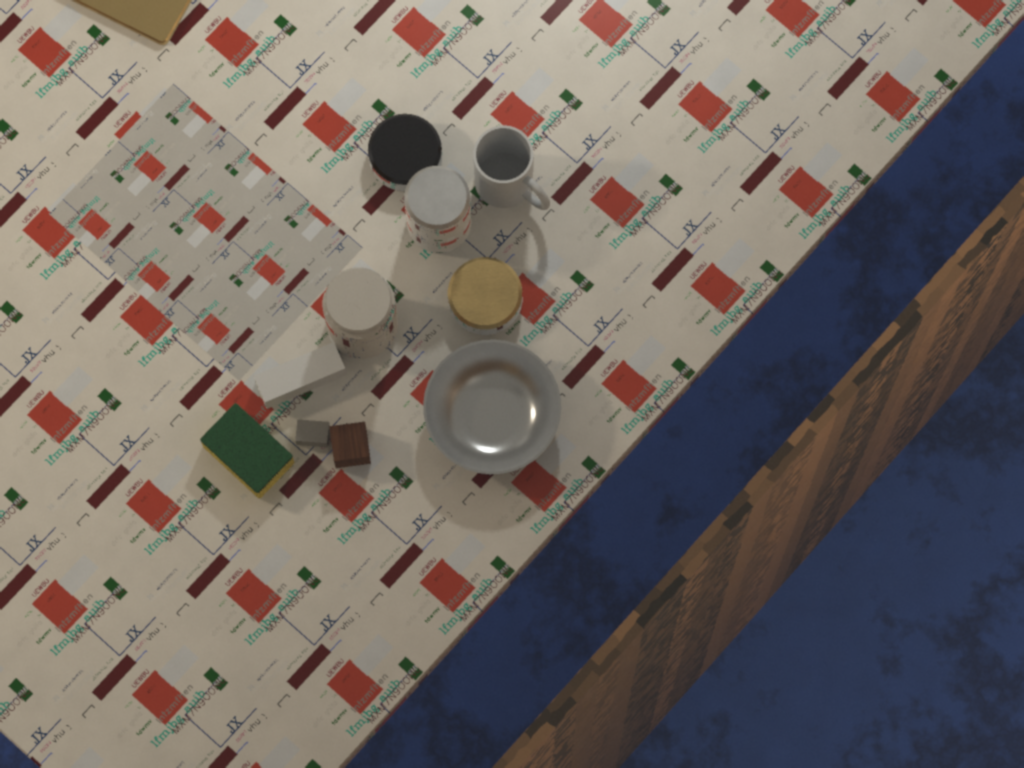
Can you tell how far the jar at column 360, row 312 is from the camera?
4.07 metres

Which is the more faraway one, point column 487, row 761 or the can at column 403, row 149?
Point column 487, row 761

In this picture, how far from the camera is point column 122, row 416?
4.16 metres

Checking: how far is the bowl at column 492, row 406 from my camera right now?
4.16 metres

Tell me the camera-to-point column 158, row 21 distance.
4.26 metres

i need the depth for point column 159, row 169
4.23 metres

